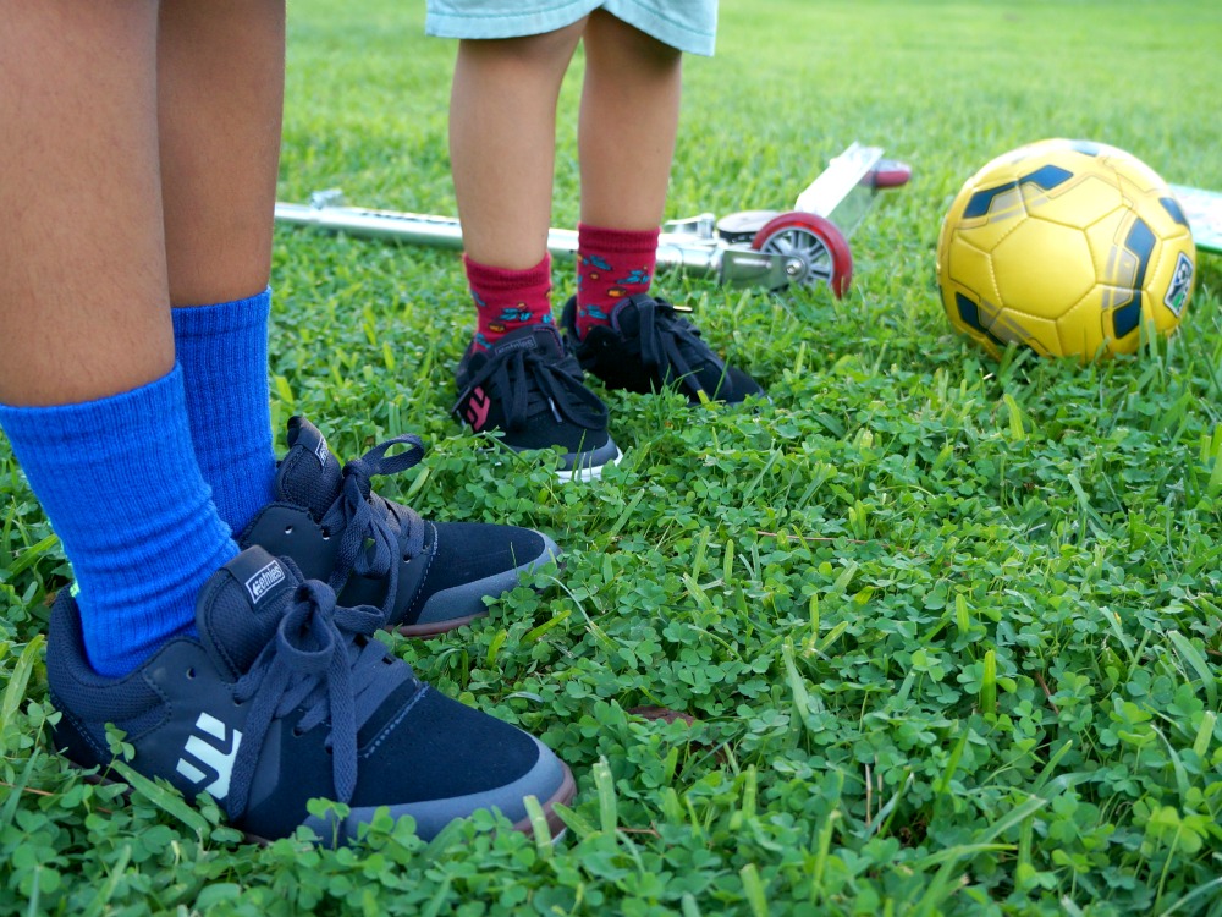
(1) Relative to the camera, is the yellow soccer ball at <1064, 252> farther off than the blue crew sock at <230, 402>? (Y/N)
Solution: Y.
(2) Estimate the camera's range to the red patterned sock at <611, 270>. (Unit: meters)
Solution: 1.184 meters.
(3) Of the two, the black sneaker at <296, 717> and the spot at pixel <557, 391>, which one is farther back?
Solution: The spot at pixel <557, 391>.
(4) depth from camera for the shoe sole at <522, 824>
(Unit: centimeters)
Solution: 74.3 centimeters.
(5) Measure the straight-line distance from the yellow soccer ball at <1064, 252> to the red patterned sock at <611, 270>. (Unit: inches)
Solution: 13.1 inches.
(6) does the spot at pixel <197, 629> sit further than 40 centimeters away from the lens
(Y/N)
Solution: Y.
